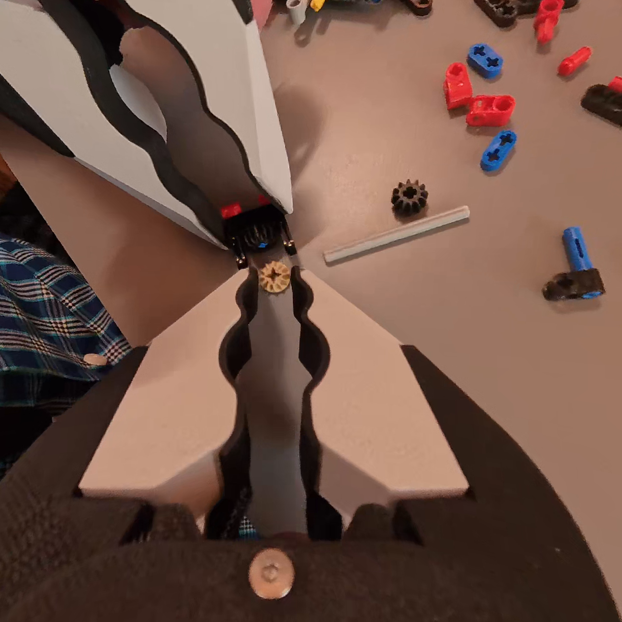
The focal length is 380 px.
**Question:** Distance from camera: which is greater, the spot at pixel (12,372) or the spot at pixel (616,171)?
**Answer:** The spot at pixel (616,171), by depth.

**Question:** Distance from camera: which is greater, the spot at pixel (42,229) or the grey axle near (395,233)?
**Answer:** The spot at pixel (42,229), by depth.

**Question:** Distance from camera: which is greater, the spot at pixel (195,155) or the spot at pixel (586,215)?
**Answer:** The spot at pixel (195,155), by depth.

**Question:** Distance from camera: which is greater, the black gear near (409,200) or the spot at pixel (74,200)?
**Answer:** The spot at pixel (74,200), by depth.

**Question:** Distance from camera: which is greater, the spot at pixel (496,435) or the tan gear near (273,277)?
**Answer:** The tan gear near (273,277), by depth.

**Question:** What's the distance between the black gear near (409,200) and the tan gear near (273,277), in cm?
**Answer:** I get 6.0 cm.

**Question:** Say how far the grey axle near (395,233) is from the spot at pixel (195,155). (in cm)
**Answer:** I'd say 10.3 cm.

